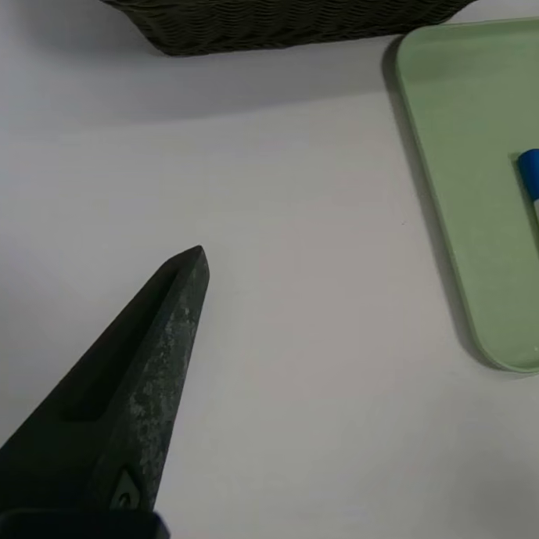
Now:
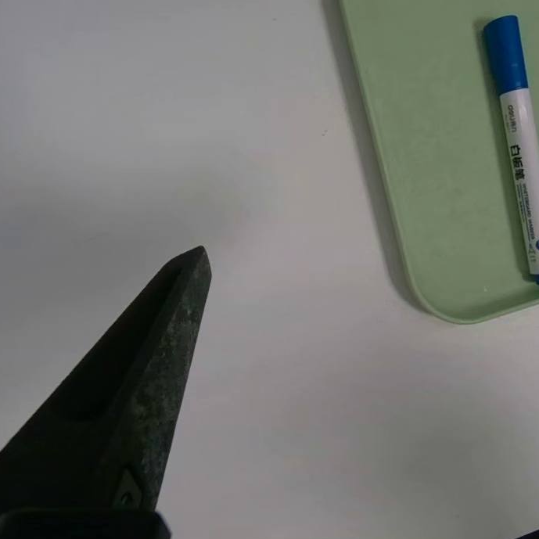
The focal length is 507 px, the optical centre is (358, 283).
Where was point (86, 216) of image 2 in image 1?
[231, 280]
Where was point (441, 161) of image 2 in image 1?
[494, 248]
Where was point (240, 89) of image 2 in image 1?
[346, 196]
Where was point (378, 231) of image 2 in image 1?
[448, 299]
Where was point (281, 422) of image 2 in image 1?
[372, 455]
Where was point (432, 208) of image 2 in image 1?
[489, 283]
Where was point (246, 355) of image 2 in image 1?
[344, 395]
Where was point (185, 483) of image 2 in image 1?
[289, 508]
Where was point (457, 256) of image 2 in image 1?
[512, 321]
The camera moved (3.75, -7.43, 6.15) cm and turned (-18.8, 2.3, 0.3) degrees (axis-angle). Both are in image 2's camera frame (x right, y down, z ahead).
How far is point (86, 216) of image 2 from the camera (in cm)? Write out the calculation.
Match in image 1: (231, 280)
Lens distortion: small
Without the rotation = (231, 280) rotated by (18.8, -2.3, -0.3) degrees = (200, 107)
Shift in x = 200 - 86 = 114 px
Pixels from centre = 200 - 358 = -158 px
Depth = (focal length * move right - pixels from centre * move ahead) / shift = (507 * 3.75 - (-158) * 6.15) / 114 = (1901.25 - (-971.7)) / 114 = 2872.95 / 114 = 25.2 cm
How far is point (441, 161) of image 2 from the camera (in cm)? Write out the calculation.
Match in image 1: (494, 248)
Lens distortion: small
Without the rotation = (494, 248) rotated by (18.8, -2.3, -0.3) degrees = (482, 71)
Shift in y = 71 - 161 = -90 px
Pixels from centre = 71 - 283 = -212 px
Depth = (focal length * move down - pixels from centre * move ahead) / shift = (507 * (-7.43) - (-212) * 6.15) / (-90) = (-3767.01 - (-1303.8)) / (-90) = -2463.21 / (-90) = 27.4 cm
